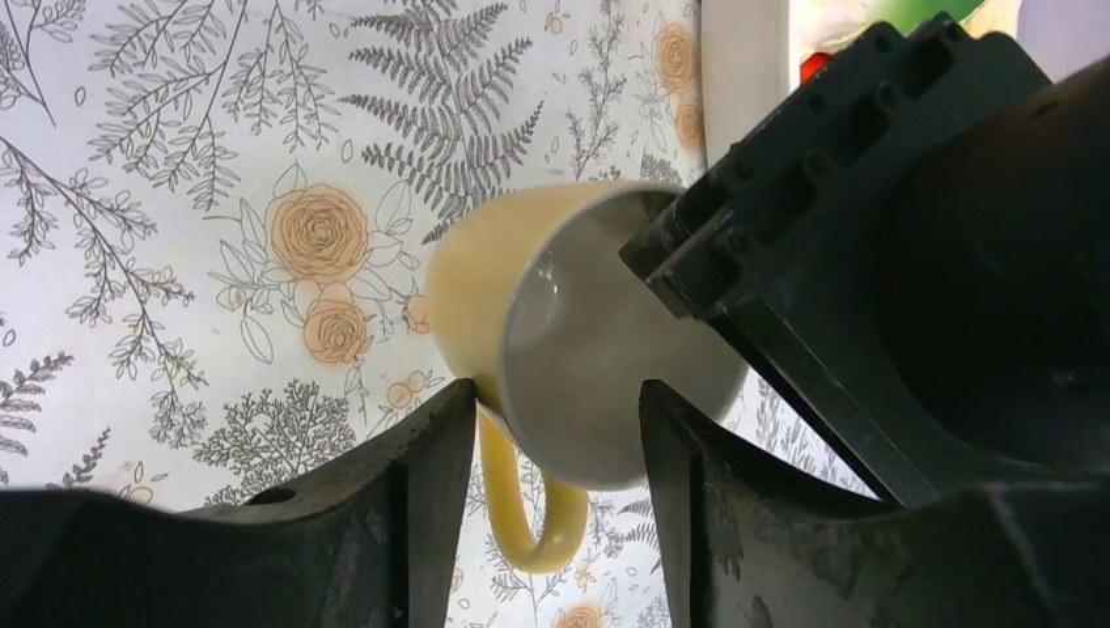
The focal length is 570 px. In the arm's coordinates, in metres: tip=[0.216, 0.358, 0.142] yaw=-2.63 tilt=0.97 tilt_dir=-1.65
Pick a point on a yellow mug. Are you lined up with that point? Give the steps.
Yellow mug: at (553, 327)
Going straight down, the gripper lands at: (376, 335)
Error right in the image ≈ 0.022 m
Error up in the image ≈ 0.011 m
Image right, in the arm's axes = (cos(yaw), sin(yaw)) = (cos(-2.63), sin(-2.63)) = (-0.872, -0.490)
Image up, in the arm's axes = (-sin(yaw), cos(yaw)) = (0.490, -0.872)
Move = error right × image right + error up × image up = 0.022 × (-0.872, -0.490) + 0.011 × (0.490, -0.872) = (-0.014, -0.020) m
Target = tip + move = (0.216, 0.358) + (-0.014, -0.020) = (0.202, 0.338) m
Distance to move = √((-0.014)² + (-0.020)²) = 0.024 m
Lined up (within 0.02 m)? 0.024 ≥ 0.02, so no
